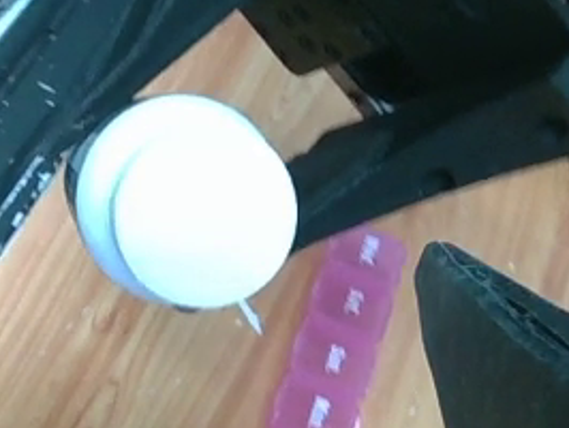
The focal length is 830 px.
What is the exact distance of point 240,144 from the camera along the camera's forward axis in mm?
174

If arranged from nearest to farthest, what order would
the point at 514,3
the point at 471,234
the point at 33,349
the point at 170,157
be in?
the point at 170,157
the point at 514,3
the point at 33,349
the point at 471,234

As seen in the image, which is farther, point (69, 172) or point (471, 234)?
point (471, 234)

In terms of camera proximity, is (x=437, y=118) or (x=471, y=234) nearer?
(x=437, y=118)

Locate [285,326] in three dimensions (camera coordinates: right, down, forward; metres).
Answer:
(0.000, 0.054, 0.415)

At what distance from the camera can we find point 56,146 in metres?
0.400

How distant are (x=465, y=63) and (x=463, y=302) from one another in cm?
10.0

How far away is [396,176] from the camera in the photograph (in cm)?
21.3

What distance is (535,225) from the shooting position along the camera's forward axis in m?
0.495

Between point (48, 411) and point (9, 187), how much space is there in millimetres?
105

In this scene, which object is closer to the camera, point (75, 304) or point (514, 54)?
point (514, 54)

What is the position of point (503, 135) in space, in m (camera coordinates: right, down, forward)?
(0.051, -0.019, 0.199)

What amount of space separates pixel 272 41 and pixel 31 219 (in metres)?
0.178

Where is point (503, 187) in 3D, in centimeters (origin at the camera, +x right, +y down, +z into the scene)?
(12.6, -1.6, 49.6)

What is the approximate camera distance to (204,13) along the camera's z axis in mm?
198

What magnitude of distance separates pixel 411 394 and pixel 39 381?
183 mm

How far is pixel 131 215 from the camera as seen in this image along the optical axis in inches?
6.56

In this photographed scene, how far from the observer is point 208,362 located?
0.394 meters

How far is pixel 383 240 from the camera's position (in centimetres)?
42.5

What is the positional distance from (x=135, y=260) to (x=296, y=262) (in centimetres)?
26.3

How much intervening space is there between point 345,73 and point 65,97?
0.200 m

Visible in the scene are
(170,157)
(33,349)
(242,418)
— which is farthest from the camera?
(242,418)

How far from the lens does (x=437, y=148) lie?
8.15 inches
